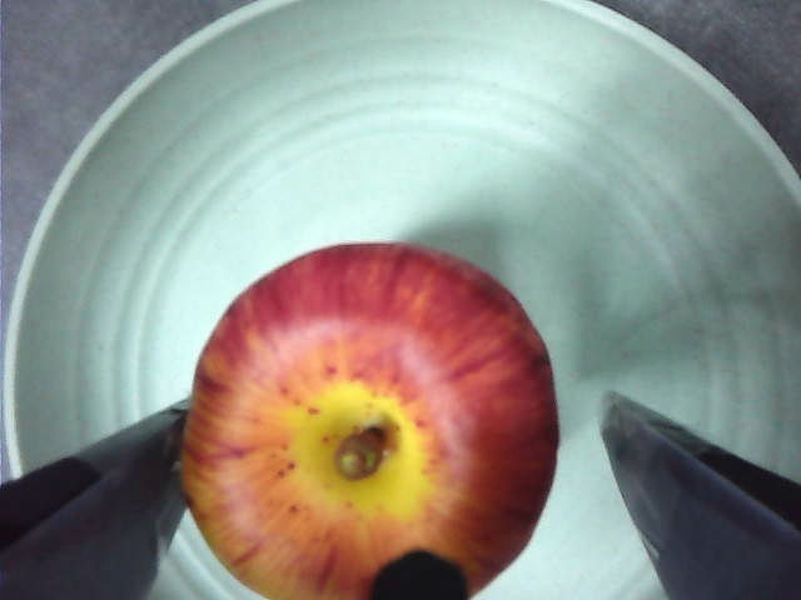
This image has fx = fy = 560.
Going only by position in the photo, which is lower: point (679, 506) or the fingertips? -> In the photo, point (679, 506) appears lower than the fingertips.
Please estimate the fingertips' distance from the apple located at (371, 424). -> The fingertips are 1.8 inches from the apple located at (371, 424).
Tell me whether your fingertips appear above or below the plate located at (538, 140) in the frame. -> In the frame, the fingertips are below the plate located at (538, 140).
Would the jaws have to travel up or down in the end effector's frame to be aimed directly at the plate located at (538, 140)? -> In the gripper frame, the vertical direction toward the plate located at (538, 140) is up.
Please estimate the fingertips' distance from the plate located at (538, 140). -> The fingertips are 2.8 inches from the plate located at (538, 140).
